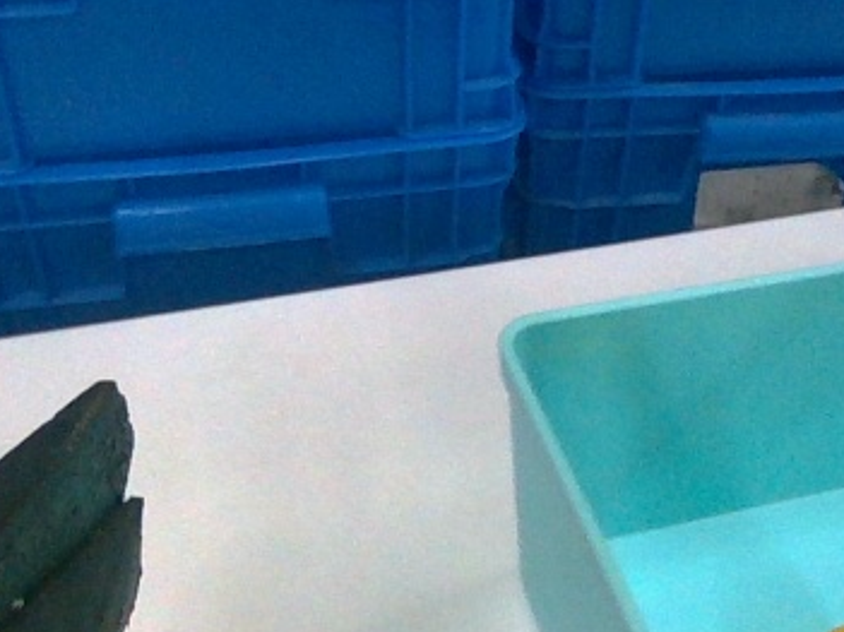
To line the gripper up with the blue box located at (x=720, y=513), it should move nine centimetres right and twenty-one centimetres down.
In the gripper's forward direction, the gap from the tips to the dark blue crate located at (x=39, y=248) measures thirty-three centimetres.
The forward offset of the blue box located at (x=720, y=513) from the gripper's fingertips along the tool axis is seventeen centimetres.
